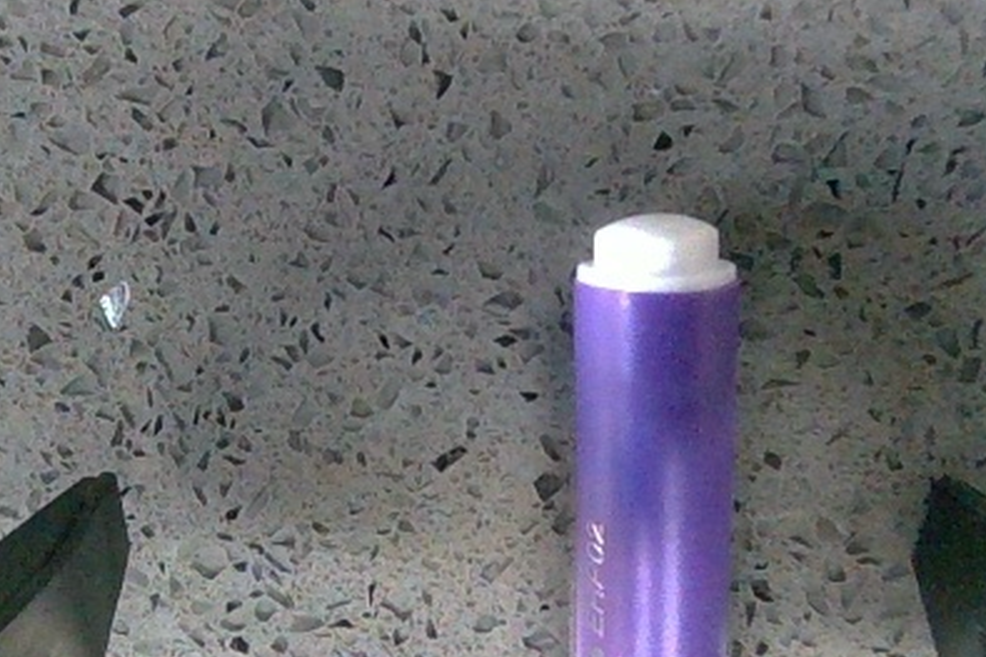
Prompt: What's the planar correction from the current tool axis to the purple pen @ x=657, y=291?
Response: 1.2 centimetres right / 2.6 centimetres up

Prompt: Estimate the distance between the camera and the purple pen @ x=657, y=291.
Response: 9.0 centimetres

